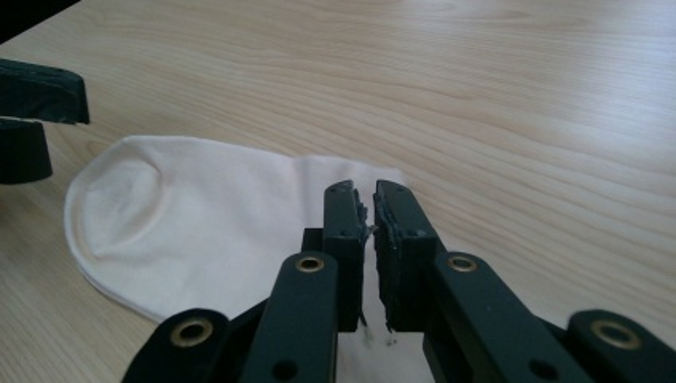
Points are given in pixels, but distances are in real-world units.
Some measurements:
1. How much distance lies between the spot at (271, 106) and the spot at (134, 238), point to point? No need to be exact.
about 11 centimeters
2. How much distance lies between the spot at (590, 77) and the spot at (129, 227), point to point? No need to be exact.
about 25 centimeters
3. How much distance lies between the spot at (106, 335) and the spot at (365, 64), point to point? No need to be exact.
about 20 centimeters
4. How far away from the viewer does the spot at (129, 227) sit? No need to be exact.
about 17 centimeters
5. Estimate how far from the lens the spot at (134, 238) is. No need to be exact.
about 16 centimeters
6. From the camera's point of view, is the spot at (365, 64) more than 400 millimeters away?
nope
